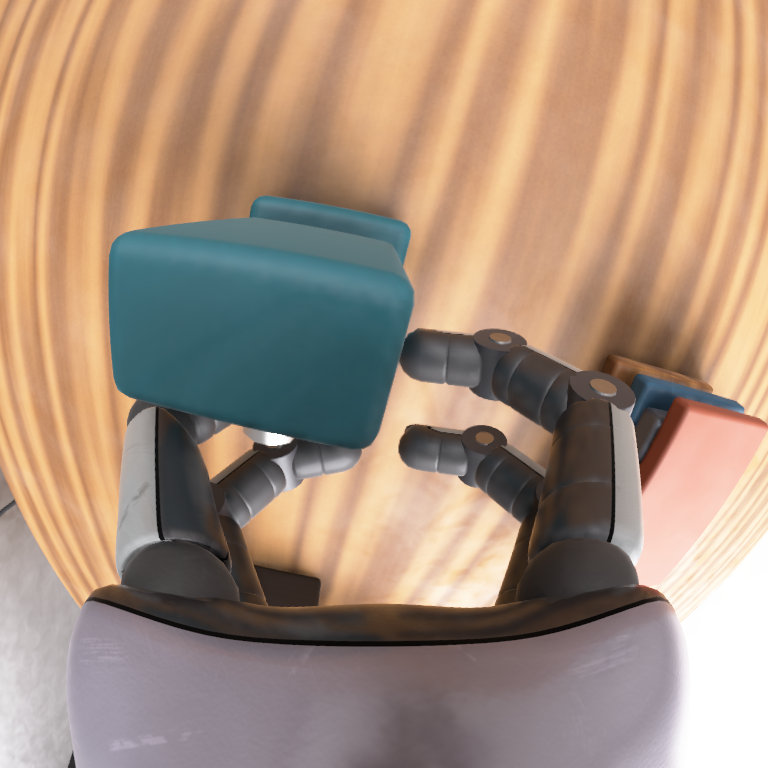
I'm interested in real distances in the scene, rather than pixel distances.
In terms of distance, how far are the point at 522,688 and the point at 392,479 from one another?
0.629 ft

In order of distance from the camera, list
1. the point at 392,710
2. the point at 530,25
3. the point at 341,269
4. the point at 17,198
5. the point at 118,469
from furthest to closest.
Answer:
the point at 118,469 > the point at 17,198 > the point at 530,25 > the point at 341,269 > the point at 392,710

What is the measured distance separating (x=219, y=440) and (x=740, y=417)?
292 mm

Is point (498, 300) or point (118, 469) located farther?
point (118, 469)

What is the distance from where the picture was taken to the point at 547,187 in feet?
0.462

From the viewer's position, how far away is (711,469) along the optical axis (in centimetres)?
13.7

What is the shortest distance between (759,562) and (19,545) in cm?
315.4

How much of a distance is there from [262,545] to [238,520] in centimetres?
16.7

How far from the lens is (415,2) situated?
10.0 centimetres

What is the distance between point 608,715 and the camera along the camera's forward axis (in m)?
0.019

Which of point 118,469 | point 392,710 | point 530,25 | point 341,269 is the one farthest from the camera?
point 118,469

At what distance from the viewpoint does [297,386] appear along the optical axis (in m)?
0.053

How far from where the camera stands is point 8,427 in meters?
0.198

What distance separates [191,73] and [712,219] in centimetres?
29.0

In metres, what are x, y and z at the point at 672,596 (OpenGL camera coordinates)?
(0.397, -0.292, -0.333)

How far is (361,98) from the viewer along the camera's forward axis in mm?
124

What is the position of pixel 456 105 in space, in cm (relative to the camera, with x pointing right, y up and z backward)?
(3.2, 12.1, -12.5)

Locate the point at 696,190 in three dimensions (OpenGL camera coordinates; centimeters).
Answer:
(17.7, 10.9, -13.3)

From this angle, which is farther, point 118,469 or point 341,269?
point 118,469

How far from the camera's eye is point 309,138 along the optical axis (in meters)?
0.132

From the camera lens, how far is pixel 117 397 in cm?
18.6

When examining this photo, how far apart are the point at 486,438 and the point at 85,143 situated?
24.4 centimetres

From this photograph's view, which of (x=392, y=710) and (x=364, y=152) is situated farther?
(x=364, y=152)
